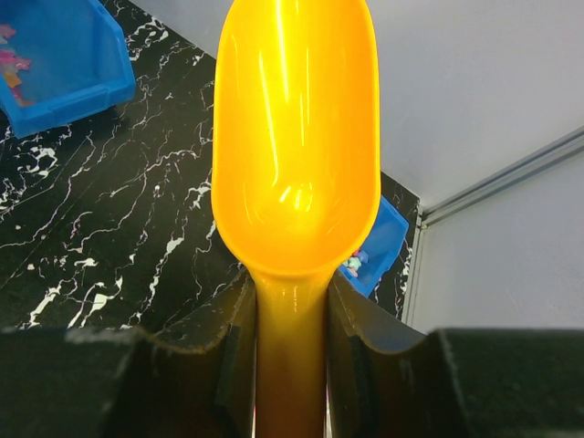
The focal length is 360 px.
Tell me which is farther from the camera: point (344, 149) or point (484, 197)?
point (484, 197)

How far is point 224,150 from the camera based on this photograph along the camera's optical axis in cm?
12.1

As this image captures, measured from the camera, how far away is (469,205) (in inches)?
26.73

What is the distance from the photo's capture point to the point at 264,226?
0.394 feet

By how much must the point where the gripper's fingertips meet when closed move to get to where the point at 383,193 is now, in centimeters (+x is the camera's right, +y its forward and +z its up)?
(17.5, 55.6, 7.7)

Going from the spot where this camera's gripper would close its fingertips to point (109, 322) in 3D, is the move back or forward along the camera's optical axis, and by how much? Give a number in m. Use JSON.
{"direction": "forward", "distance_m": 0.253}

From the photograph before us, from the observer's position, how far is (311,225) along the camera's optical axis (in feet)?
0.39

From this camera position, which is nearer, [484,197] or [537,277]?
[537,277]

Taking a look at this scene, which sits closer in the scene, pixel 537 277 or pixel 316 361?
pixel 316 361

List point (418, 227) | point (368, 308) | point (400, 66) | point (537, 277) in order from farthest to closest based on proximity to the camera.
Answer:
point (418, 227)
point (400, 66)
point (537, 277)
point (368, 308)

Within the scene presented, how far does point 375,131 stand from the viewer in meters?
0.12

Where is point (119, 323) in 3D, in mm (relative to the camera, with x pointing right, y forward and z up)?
(-202, 408, -116)

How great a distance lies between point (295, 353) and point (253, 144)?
2.79 inches

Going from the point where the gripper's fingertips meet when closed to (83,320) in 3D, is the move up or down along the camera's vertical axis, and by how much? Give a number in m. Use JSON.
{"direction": "down", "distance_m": 0.089}

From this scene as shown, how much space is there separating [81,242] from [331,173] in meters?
0.40

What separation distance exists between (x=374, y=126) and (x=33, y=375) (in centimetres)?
10.6

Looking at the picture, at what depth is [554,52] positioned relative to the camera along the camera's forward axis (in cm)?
45.8

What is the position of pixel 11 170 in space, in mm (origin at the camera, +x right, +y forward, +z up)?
(-334, 415, 62)

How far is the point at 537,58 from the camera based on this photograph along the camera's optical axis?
1.545 feet

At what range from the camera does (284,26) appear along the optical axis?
0.12m

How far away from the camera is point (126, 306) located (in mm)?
417

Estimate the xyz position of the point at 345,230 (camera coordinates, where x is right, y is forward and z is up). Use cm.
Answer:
(1.6, 11.4, -0.2)

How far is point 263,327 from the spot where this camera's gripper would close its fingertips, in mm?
39

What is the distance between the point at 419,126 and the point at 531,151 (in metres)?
0.18

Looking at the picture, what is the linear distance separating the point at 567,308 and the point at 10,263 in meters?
0.65

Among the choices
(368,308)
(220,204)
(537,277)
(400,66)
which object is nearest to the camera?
(368,308)

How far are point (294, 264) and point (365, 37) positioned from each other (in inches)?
3.14
